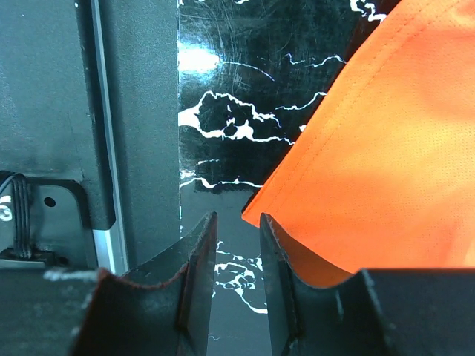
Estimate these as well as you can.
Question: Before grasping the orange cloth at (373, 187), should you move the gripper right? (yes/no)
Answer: yes

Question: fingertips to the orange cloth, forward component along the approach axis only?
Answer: Moving straight along its axis, the tool tip reaches the level of the orange cloth after 2.1 cm.

